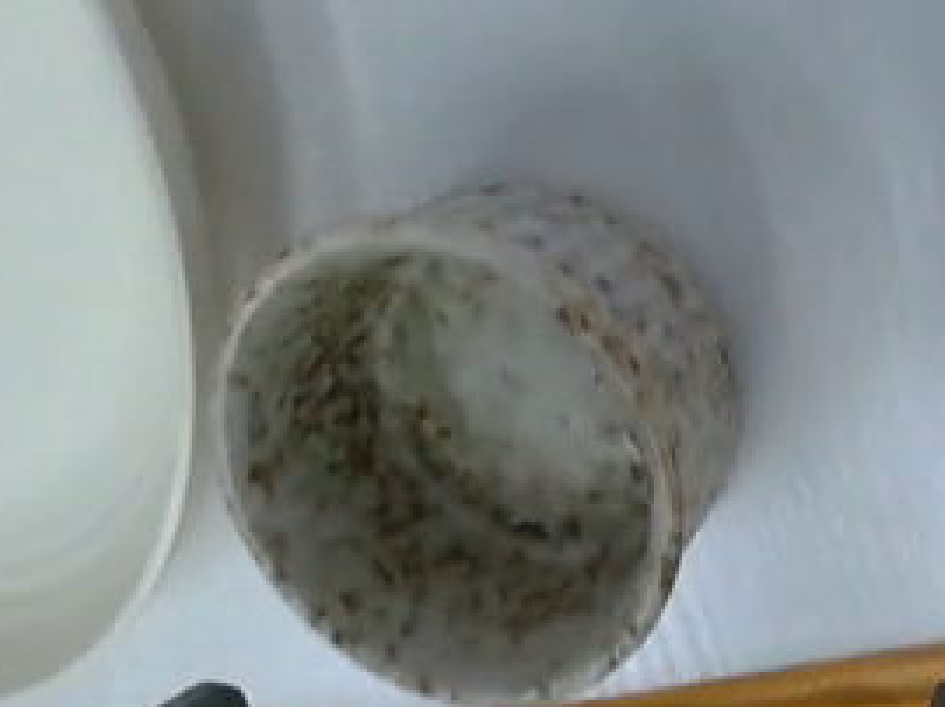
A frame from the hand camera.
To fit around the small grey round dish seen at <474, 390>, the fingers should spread 6.7 cm.
